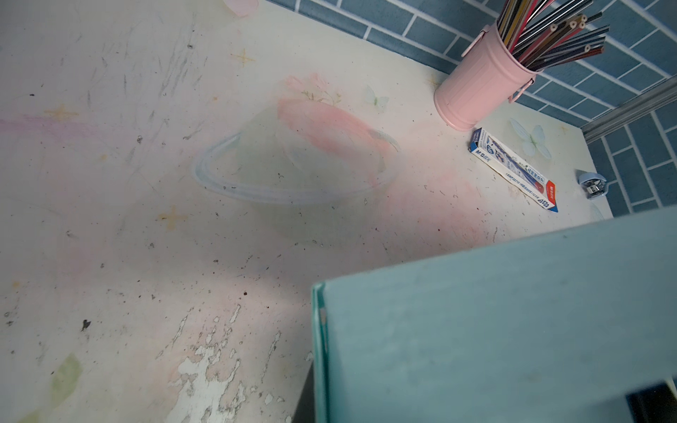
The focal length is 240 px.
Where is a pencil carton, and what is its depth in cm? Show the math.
Location: (511, 166)
Edges: (472, 136), (555, 201)
Size in the image = √((555 - 472)² + (201 - 136)²) = 105 px
True size ≈ 19.3 cm
Distance = focal length · true size / size in the image = 240 · 19.3 / 105 = 44.1 cm
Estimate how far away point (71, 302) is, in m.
0.190
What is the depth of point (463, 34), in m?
0.426
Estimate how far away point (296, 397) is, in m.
0.223
